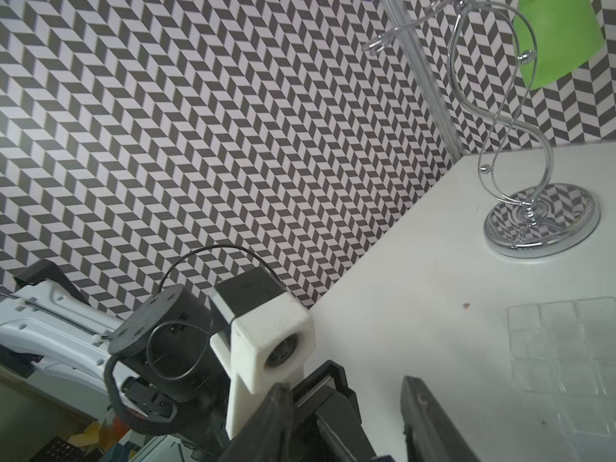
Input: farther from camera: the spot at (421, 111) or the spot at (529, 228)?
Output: spot at (421, 111)
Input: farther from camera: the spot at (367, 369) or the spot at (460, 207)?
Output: spot at (460, 207)
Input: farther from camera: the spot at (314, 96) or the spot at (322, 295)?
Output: spot at (322, 295)
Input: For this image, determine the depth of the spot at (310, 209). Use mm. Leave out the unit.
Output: 646
